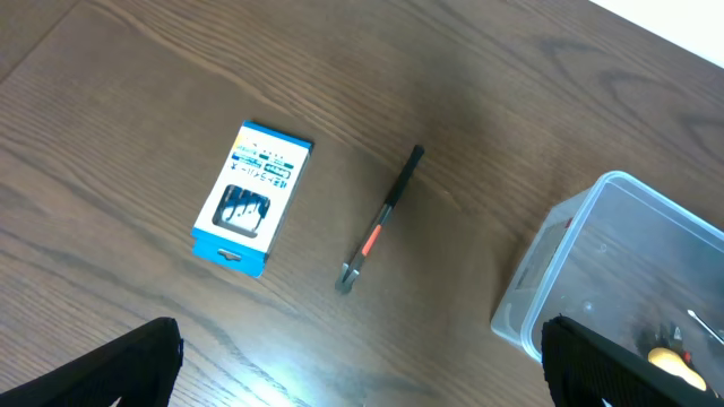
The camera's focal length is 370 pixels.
Prompt: Horizontal position check: is the container at pixel (622,266) right or left of the blue-and-white box at pixel (238,226) in the image?
A: right
B: left
Response: A

Prompt: Does the blue-and-white box at pixel (238,226) come in narrower than 15 cm?
A: No
B: Yes
Response: B

